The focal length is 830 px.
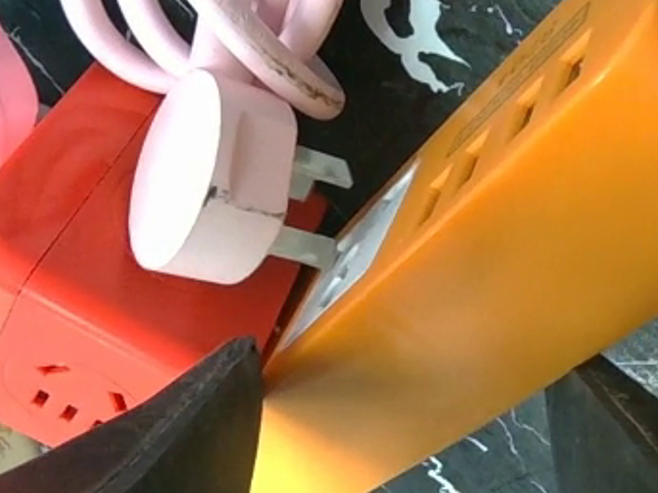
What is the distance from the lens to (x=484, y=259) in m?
0.114

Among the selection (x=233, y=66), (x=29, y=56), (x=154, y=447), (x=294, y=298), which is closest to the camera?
(x=154, y=447)

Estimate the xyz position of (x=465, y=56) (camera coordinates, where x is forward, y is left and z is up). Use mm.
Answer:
(161, -27, 37)

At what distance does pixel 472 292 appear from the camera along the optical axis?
11.8cm

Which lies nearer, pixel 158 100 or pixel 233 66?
pixel 233 66

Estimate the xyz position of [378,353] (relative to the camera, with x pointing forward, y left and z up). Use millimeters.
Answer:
(134, -8, -17)

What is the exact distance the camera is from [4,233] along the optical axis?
0.494 feet

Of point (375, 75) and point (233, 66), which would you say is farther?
point (375, 75)

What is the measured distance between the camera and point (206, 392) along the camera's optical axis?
0.116 m

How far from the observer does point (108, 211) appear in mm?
159

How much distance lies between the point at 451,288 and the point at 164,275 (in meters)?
0.060

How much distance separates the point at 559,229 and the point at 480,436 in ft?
0.365

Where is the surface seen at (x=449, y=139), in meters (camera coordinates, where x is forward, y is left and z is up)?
(0.140, -0.021, 0.018)

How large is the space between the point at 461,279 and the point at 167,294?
61 millimetres

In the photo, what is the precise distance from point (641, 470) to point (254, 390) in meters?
0.072

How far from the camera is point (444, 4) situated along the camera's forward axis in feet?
0.521

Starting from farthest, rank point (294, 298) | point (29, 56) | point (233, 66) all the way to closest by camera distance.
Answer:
point (29, 56) → point (294, 298) → point (233, 66)

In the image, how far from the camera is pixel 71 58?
0.228 metres

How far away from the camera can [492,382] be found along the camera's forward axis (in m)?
0.129

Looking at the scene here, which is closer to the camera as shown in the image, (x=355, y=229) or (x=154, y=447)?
(x=154, y=447)

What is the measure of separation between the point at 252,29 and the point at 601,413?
0.265 feet

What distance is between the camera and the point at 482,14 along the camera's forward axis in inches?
6.11

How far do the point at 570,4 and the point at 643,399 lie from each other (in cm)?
6.2
